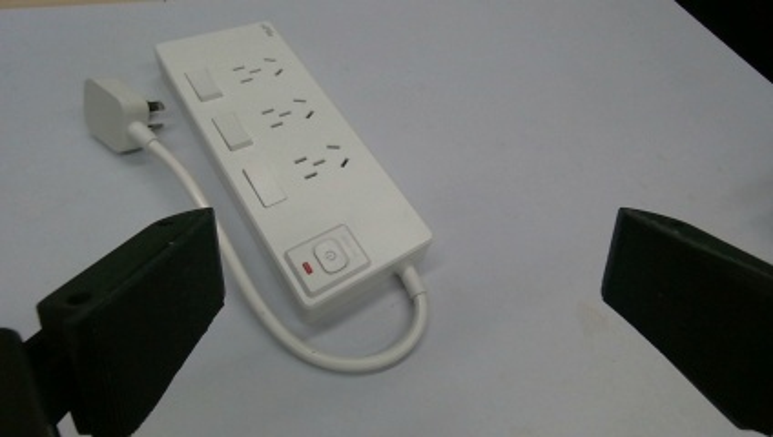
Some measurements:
[request] Would a coin placed midway between the white power strip and the white plug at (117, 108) be on the left of the white plug in the photo?
[reply] no
[request] If the wrist camera rolled 180 degrees about its lens axis, on which side of the white plug would the white power strip appear, right or left?
[reply] left
